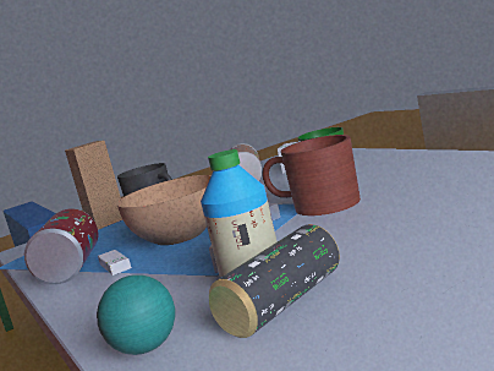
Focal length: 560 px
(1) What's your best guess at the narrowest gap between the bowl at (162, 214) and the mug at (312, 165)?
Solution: About 6.5 cm.
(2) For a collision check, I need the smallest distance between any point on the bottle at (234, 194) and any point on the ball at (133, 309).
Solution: About 7.4 cm.
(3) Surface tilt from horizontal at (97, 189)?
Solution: About 90°.
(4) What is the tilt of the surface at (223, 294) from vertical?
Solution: About 0°.
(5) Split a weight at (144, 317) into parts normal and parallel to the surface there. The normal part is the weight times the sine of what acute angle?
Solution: About 13°.
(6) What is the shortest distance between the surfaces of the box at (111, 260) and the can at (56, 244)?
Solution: About 1.2 cm.
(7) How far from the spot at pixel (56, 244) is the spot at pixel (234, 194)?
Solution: About 28.8 cm.
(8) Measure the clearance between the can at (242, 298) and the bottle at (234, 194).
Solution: About 0.6 cm.
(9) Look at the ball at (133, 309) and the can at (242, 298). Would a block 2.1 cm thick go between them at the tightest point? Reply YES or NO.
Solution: YES.
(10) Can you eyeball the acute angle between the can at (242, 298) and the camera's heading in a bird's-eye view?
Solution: About 44°.
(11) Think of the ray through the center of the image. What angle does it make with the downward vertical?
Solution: About 77°.
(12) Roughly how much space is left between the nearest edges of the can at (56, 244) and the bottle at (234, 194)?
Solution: About 21.4 cm.
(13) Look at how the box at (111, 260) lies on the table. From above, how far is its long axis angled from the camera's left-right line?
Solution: About 60°.
